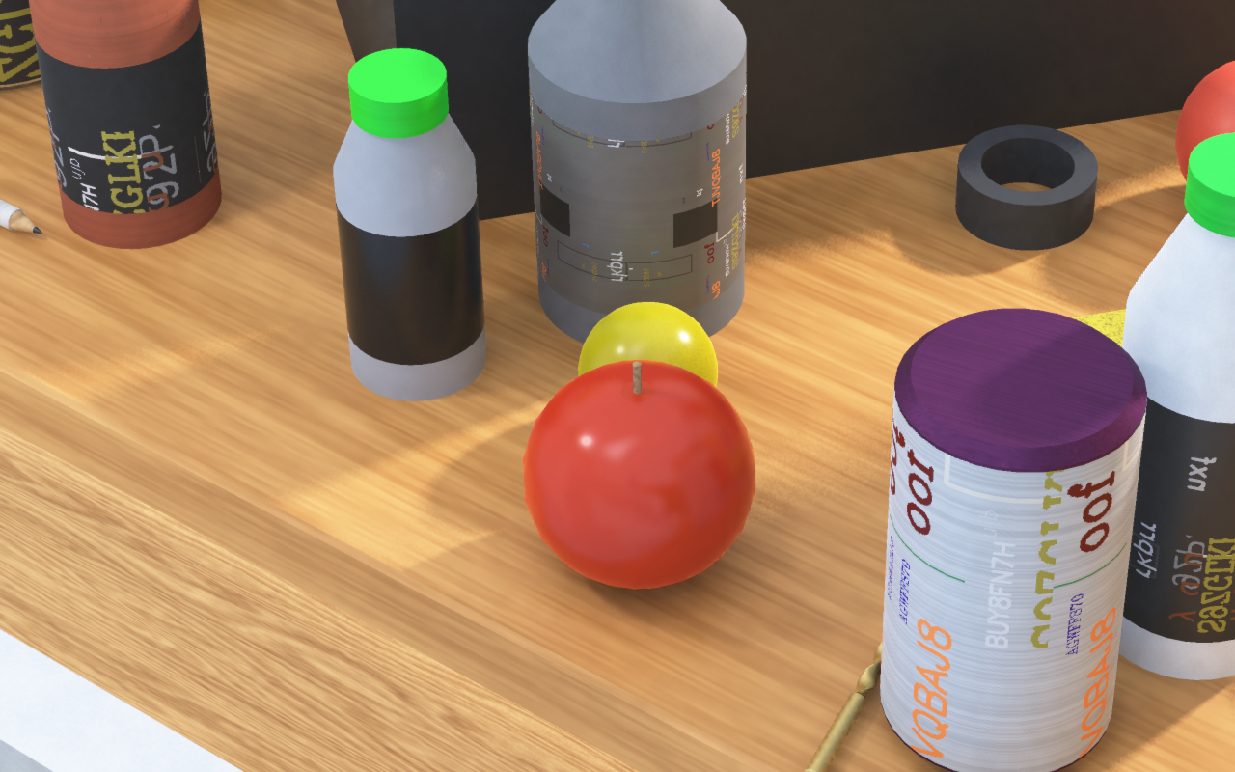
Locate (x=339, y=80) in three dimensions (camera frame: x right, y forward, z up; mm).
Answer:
(-103, 1156, 113)

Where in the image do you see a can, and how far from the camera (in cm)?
(1008, 539), 81.4 cm

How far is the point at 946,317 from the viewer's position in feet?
3.408

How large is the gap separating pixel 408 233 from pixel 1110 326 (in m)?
0.221

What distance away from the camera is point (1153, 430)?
0.858 metres

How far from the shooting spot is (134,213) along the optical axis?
42.05 inches

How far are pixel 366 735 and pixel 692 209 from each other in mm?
1014

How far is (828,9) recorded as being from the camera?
1066 mm

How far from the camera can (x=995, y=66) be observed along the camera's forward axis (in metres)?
1.098

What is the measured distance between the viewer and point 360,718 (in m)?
1.968

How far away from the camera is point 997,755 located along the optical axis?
86.4cm

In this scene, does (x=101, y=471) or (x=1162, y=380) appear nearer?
(x=1162, y=380)

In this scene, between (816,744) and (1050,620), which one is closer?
(1050,620)

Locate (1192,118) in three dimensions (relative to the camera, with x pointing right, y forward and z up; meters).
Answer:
(0.193, 1.054, 0.090)

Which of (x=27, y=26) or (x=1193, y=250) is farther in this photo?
(x=27, y=26)

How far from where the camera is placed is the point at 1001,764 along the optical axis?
867mm

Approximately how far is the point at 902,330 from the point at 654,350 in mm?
109

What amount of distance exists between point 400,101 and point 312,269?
0.440ft
